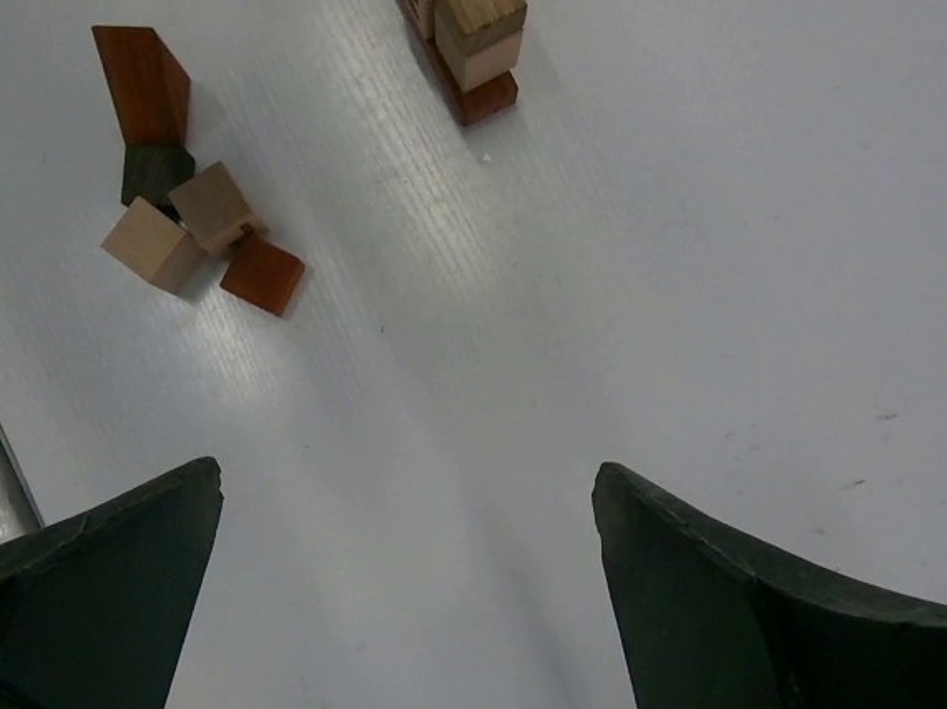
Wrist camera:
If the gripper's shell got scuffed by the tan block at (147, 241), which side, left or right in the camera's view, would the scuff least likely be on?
right
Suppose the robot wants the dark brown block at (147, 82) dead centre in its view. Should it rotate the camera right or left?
left
